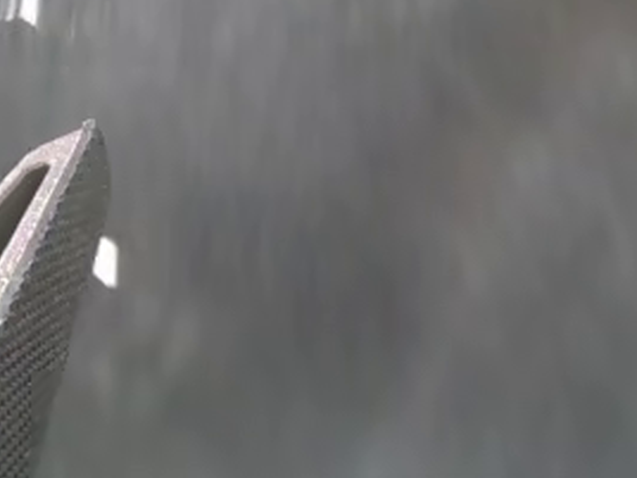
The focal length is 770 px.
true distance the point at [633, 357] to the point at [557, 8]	14.6 cm
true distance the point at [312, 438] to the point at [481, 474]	6.7 cm
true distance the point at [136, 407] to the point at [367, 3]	20.1 cm
